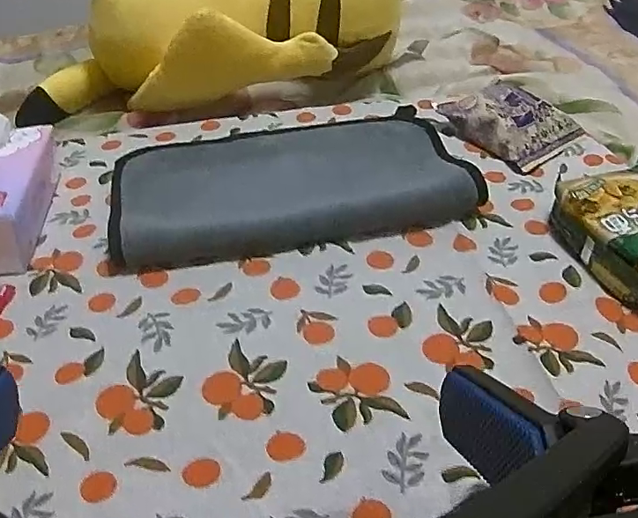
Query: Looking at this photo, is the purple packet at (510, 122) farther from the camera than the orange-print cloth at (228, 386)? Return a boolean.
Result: true
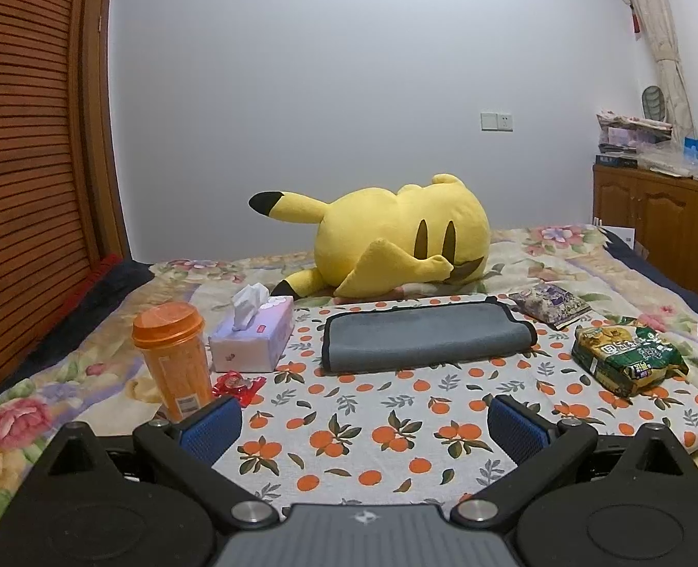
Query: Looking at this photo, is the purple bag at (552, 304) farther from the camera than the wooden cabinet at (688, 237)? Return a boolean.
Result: false
